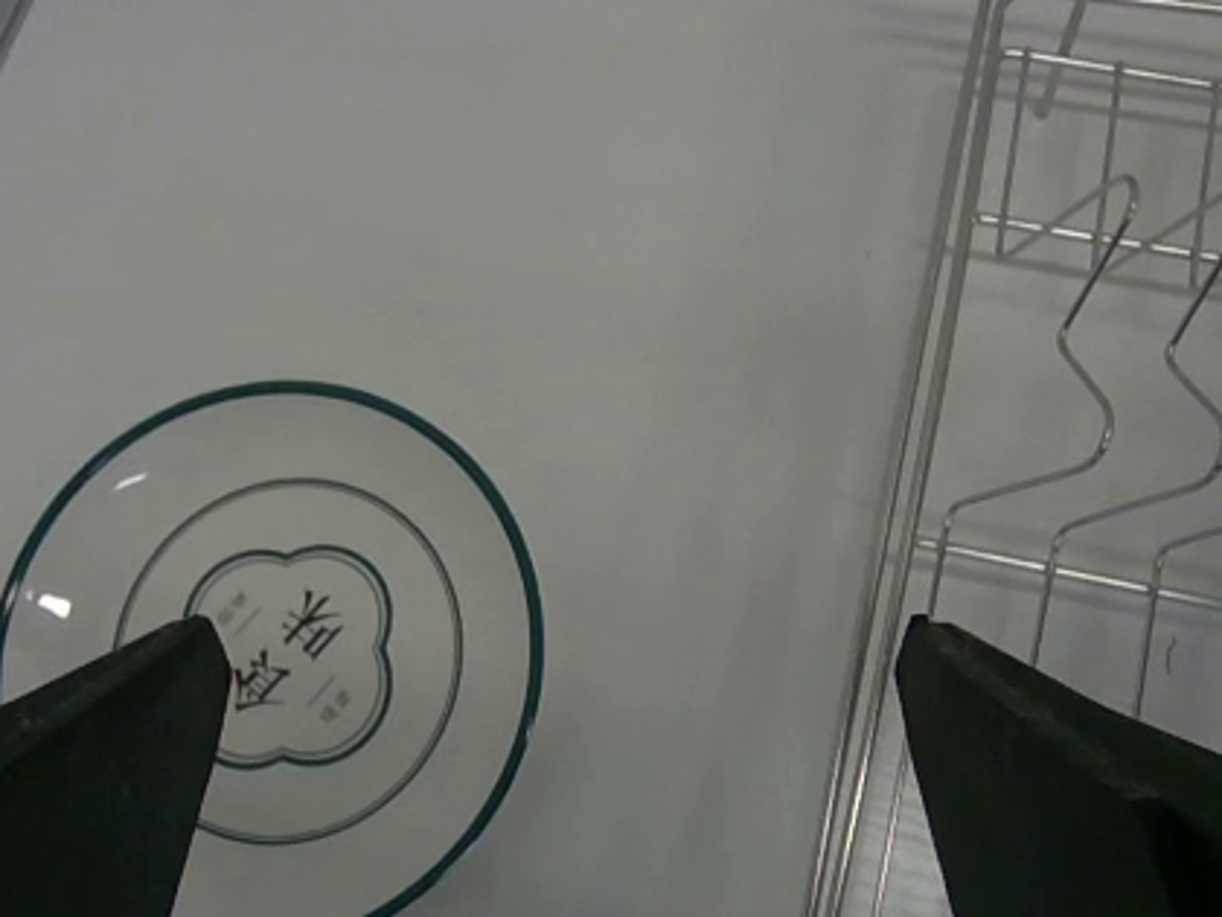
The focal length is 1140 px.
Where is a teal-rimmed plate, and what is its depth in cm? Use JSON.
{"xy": [353, 560], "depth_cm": 37.7}
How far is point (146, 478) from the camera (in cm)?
39.0
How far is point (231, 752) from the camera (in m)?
0.363
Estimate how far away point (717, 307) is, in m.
0.392
